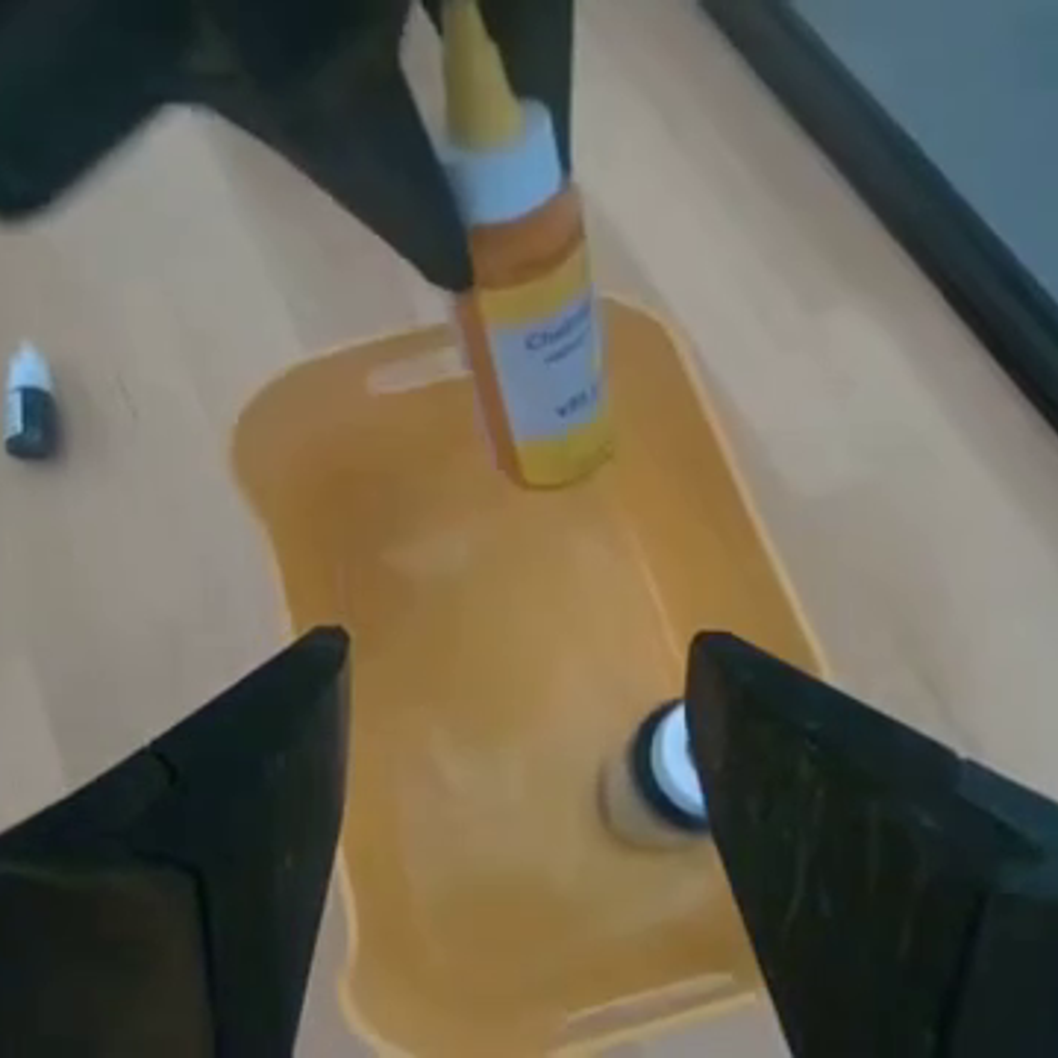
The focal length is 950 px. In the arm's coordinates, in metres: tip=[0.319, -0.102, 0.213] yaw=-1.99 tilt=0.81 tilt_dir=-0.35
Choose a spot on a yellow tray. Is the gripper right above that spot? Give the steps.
Yellow tray: pixel (548, 938)
Spot straight below the gripper: (509, 879)
Gap right in the image ≈ 0.011 m
Gap up in the image ≈ -0.018 m
Image right, in the arm's axes = (cos(yaw), sin(yaw)) = (cos(-1.99), sin(-1.99)) = (-0.407, -0.913)
Image up, in the arm's axes = (-sin(yaw), cos(yaw)) = (0.913, -0.407)
Move = gap right × image right + gap up × image up = 0.011 × (-0.407, -0.913) + (-0.018) × (0.913, -0.407) = (-0.021, -0.003) m
New position = tip + move = (0.319, -0.102) + (-0.021, -0.003) = (0.298, -0.105) m
Distance to move = √((-0.021)² + (-0.003)²) = 0.021 m
Lined up (within 0.02 m)? 0.021 ≥ 0.02, so no
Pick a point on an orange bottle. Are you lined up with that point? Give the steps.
Orange bottle: pixel (527, 307)
Spot straight below the gripper: (509, 879)
Gap right in the image ≈ 0.007 m
Gap up in the image ≈ 0.104 m
Image right, in the arm's axes = (cos(yaw), sin(yaw)) = (cos(-1.99), sin(-1.99)) = (-0.407, -0.913)
Image up, in the arm's axes = (-sin(yaw), cos(yaw)) = (0.913, -0.407)
Move = gap right × image right + gap up × image up = 0.007 × (-0.407, -0.913) + 0.104 × (0.913, -0.407) = (0.092, -0.049) m
New position = tip + move = (0.319, -0.102) + (0.092, -0.049) = (0.411, -0.151) m
Distance to move = √(0.092² + (-0.049)²) = 0.104 m
Lined up (within 0.02 m)? 0.104 ≥ 0.02, so no
